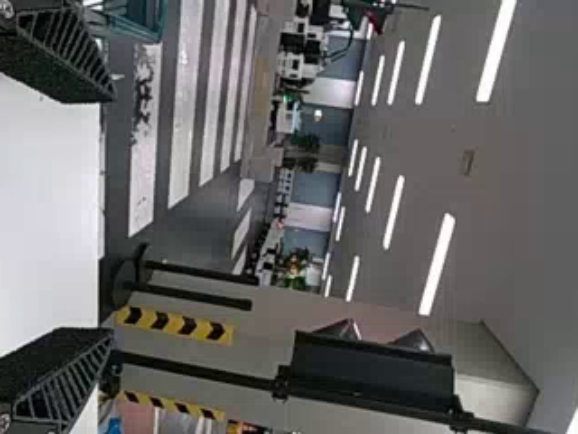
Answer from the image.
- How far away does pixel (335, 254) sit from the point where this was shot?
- approx. 12.921 m
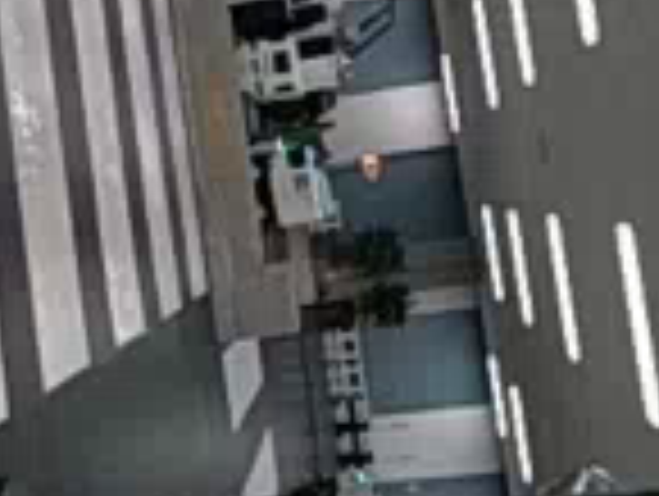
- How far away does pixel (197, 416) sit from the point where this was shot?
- approx. 5.676 m
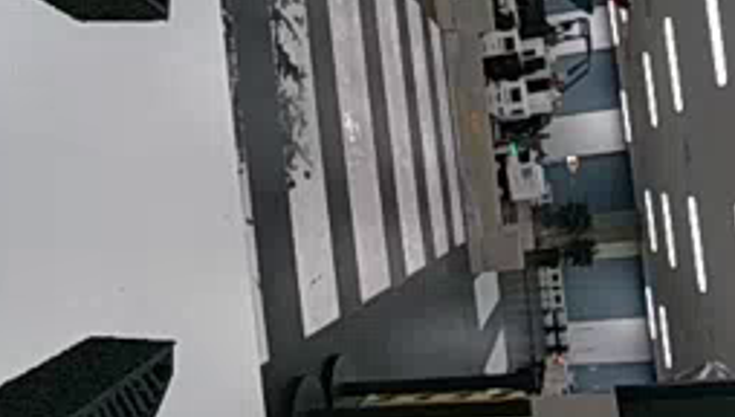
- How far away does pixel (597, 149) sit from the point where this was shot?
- approx. 12.051 m
